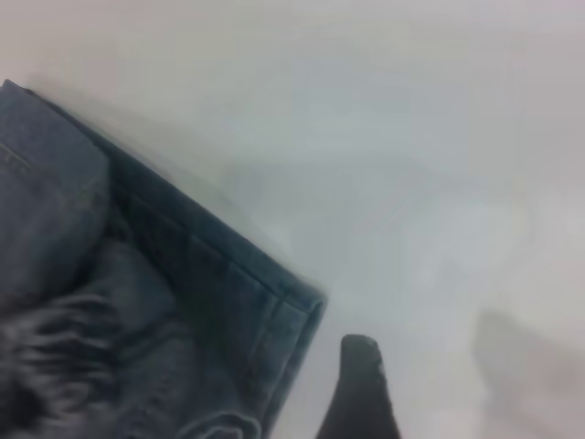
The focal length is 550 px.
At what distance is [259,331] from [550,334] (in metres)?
0.13

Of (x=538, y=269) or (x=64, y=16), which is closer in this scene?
(x=538, y=269)

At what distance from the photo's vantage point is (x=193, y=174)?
1.025ft

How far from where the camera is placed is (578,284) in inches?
8.61

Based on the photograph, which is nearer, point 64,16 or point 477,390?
point 477,390

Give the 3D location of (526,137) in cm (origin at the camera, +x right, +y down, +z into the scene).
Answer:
(10.0, -3.6, 23.6)

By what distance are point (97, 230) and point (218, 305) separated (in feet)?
0.24

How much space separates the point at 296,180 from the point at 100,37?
18.2 cm

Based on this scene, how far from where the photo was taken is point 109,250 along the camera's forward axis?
0.29m

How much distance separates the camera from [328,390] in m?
0.10

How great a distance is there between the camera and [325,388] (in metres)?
0.10

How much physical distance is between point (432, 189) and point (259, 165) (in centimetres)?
9.3

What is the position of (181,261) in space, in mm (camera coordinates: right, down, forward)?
(-58, 20, 303)

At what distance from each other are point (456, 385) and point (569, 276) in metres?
0.06

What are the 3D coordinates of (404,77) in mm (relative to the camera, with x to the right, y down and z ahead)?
(55, -70, 265)

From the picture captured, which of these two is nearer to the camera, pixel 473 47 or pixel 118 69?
pixel 473 47

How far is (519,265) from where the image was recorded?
9.02 inches

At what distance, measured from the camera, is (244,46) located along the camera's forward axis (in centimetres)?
31.3

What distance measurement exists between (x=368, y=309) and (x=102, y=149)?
187mm

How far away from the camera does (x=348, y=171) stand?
270 millimetres

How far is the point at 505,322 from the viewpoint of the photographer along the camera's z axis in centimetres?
22.8
